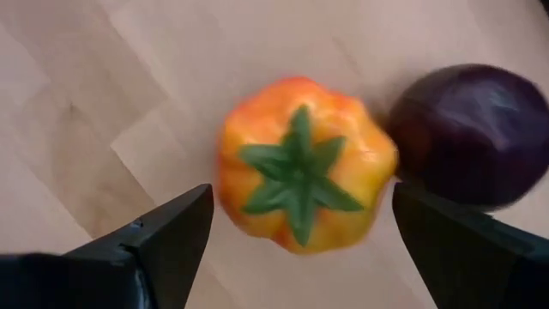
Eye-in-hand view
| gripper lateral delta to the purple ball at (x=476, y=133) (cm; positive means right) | 7 |
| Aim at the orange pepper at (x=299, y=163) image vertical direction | up |
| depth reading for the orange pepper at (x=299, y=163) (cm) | 10 |
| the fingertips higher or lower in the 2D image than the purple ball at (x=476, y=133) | lower |
